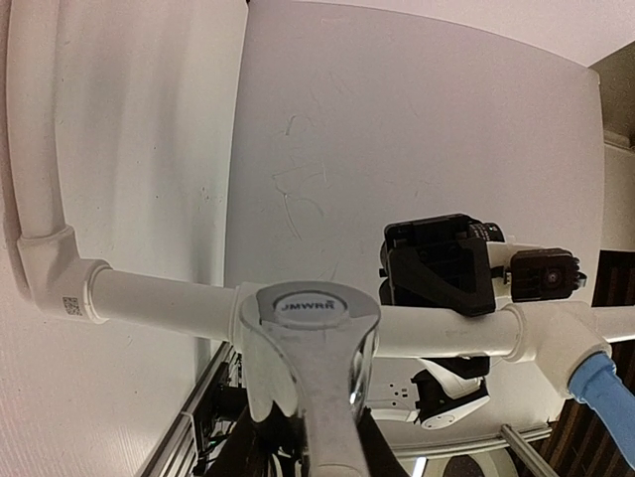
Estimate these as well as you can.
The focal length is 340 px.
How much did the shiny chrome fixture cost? The photo can't tell us.
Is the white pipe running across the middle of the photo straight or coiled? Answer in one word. Straight
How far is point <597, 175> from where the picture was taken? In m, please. 0.674 meters.
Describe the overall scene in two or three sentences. White pipes with elbow and tee fittings run in front of pale panels, and a shiny chrome fixture stands in the foreground. Black and white mechanical equipment sits behind the pipes, and metal rails are visible near the bottom. A light blue piece is attached to a white fitting on the right.
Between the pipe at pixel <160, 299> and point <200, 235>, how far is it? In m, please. 0.351 meters.
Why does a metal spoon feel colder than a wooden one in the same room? Metal conducts heat away from your hand faster than wood does.
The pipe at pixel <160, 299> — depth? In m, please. 0.140 meters.
